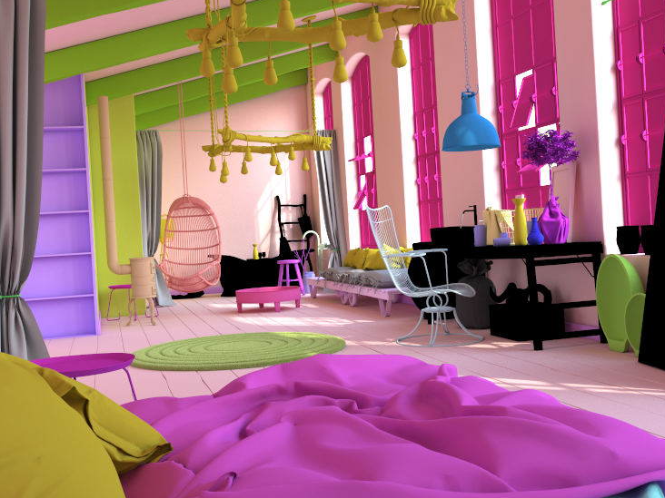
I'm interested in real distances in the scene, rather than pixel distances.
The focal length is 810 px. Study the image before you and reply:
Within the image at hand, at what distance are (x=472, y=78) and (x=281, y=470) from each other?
7079mm

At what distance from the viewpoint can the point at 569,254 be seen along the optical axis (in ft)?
20.8

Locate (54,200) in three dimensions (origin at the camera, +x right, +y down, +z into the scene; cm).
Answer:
(-315, -54, 910)

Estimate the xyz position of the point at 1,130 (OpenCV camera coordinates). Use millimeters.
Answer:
(-1842, -662, 4478)

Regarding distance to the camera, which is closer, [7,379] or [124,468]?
[7,379]

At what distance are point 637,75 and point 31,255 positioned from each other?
4.63 meters

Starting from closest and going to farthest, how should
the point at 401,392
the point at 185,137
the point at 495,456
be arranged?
the point at 495,456, the point at 401,392, the point at 185,137

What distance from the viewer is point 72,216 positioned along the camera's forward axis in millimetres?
9160

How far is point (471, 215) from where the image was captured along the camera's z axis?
8762 millimetres

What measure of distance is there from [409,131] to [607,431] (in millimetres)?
8587

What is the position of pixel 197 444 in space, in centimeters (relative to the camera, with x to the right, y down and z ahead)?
(-40, 58, 237)

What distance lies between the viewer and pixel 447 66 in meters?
9.11

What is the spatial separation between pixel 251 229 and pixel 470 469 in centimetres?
1305

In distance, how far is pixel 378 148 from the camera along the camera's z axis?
37.8ft

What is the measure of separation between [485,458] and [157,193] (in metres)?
11.1

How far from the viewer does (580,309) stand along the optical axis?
685 centimetres

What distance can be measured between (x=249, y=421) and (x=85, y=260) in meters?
6.89

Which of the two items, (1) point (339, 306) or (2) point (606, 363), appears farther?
(1) point (339, 306)

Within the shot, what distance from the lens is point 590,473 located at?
7.26ft

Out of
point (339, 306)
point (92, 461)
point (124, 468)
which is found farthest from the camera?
point (339, 306)

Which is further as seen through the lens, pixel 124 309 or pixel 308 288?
pixel 308 288

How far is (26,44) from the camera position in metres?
4.49

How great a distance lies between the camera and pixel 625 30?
6.37m
